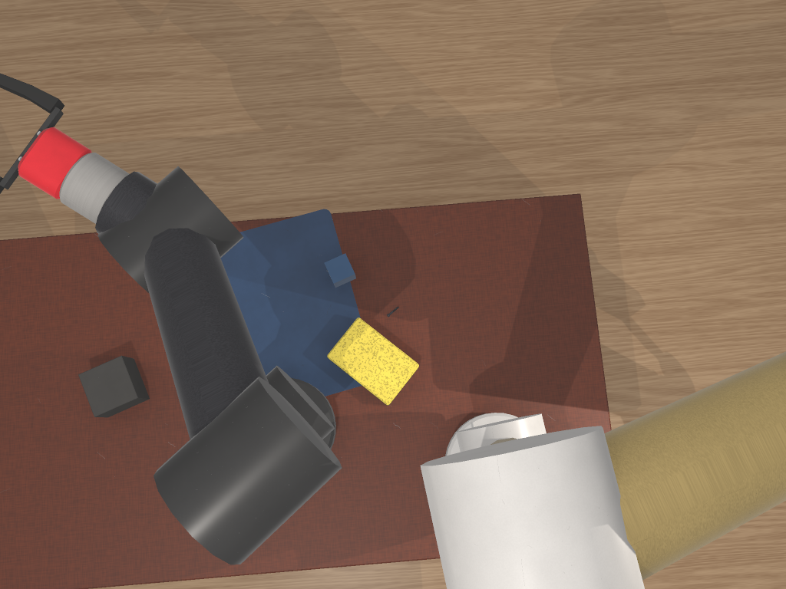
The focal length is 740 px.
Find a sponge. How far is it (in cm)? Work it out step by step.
Position in the image: (373, 361)
Edges: (342, 336), (404, 385)
Apparent span = √((404 - 342)² + (385 - 336)²) = 79 px
Physical span ≈ 11.0 cm
Depth = focal length × physical span / apparent span = 740 × 11.0 / 79 = 103.0 cm
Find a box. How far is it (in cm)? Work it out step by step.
Position in the image: (113, 386)
Edges: (103, 364), (123, 409)
Apparent span = √((123 - 103)² + (409 - 364)²) = 49 px
Physical span ≈ 6.9 cm
Depth = focal length × physical span / apparent span = 740 × 6.9 / 49 = 104.2 cm
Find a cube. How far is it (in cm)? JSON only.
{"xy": [340, 270], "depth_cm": 105.8}
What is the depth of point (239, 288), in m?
1.09
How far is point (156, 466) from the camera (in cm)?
104.6
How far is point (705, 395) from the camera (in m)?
0.48
